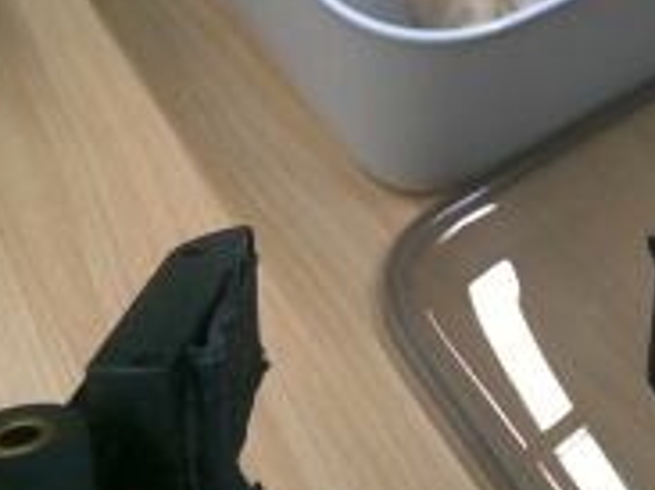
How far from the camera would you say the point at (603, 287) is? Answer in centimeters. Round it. 24
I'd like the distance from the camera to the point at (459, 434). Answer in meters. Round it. 0.22
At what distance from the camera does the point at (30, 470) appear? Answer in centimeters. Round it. 6
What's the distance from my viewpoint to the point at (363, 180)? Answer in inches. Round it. 10
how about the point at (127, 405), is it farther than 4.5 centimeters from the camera Yes
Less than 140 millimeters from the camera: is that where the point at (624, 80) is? No
